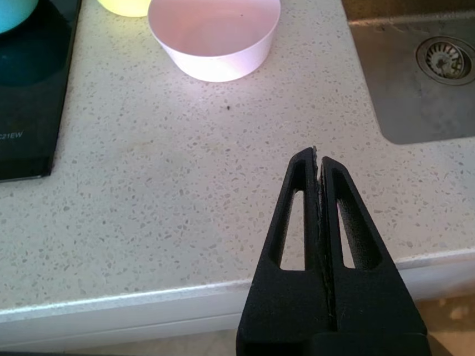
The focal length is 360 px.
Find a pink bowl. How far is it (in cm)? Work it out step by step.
Location: (215, 26)
Opposite edges: (150, 28), (275, 28)
Apparent span = 275 − 150 = 125 px
True span ≈ 11.5 cm
Depth = focal length × true span ÷ apparent span = 360 × 11.5 ÷ 125 = 33.1 cm
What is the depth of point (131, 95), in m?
0.341
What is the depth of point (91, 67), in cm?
35.5
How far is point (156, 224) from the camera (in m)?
0.288
